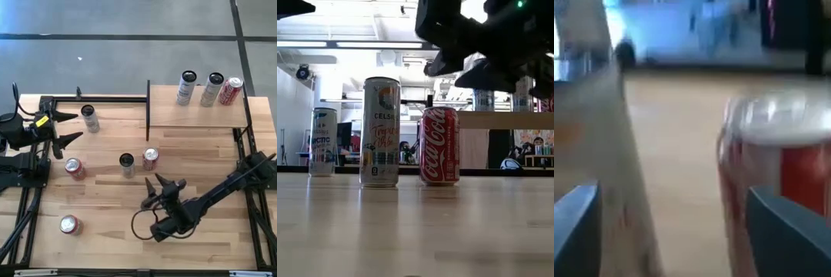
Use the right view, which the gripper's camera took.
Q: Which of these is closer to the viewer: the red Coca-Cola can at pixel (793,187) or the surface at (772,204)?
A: the surface at (772,204)
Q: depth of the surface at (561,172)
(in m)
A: approximately 0.183m
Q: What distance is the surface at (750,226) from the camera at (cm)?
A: approximately 10.7cm
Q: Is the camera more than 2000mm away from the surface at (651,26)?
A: yes
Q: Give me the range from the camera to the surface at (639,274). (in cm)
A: approximately 22.7cm
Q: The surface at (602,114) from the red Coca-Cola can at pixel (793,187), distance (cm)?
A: approximately 8.4cm
